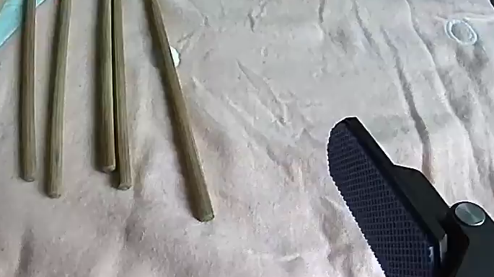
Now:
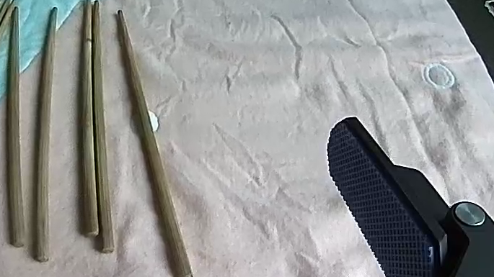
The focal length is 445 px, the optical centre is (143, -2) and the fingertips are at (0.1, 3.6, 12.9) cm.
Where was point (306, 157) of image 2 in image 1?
[332, 98]
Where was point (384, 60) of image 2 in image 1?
[408, 12]
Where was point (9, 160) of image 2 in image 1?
[22, 92]
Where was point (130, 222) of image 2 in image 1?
[149, 157]
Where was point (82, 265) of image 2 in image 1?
[97, 201]
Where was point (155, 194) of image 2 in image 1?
[175, 131]
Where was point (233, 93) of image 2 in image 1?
[257, 32]
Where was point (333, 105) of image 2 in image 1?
[358, 50]
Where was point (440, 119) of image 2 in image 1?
[464, 73]
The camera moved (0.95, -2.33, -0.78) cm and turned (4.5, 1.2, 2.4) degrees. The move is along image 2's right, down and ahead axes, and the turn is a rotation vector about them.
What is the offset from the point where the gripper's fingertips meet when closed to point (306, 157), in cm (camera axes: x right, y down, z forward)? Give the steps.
Match in image 1: (332, 98)
Lens distortion: too large to triangulate
Estimated depth ≈ 25.0 cm
Right of the camera ≈ 10.1 cm
Down from the camera ≈ 9.9 cm
From the fingertips = (right, down, depth) - fingertips = (10.1, 9.9, 25.0) - (0.1, 3.6, 12.9) = (10.0, 6.3, 12.1) cm
Would closing now pinch that exact spot? no
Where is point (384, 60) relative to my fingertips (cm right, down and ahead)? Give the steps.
Match in image 1: (408, 12)
Lens distortion: too large to triangulate
Estimated depth ≈ 31.1 cm
Right of the camera ≈ 19.0 cm
Down from the camera ≈ 4.9 cm
From the fingertips = (right, down, depth) - fingertips = (19.0, 4.9, 31.1) - (0.1, 3.6, 12.9) = (18.9, 1.3, 18.2) cm
Would closing now pinch that exact spot? no
